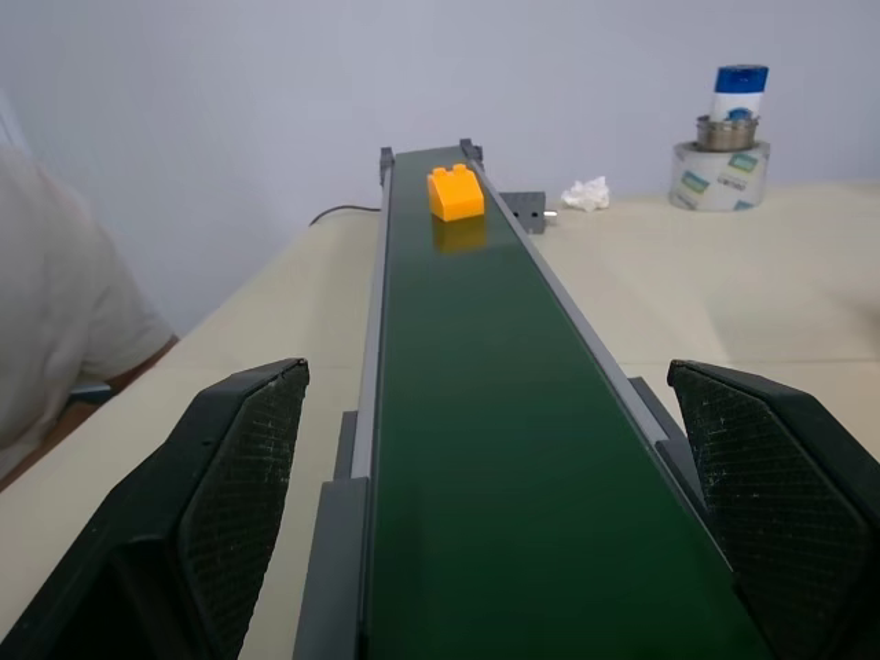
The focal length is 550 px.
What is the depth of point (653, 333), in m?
0.35
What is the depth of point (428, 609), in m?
0.11
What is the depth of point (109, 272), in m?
0.64
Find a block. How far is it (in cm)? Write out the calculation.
Location: (454, 189)
Opposite edges: (429, 198), (478, 187)
Size in pixels = sqrt((478 - 429)^2 + (198 - 187)^2) = 50 px
Actual size: about 3.5 cm
Depth = focal length * actual size / size in pixels = 550 * 3.5 / 50 = 38.5 cm
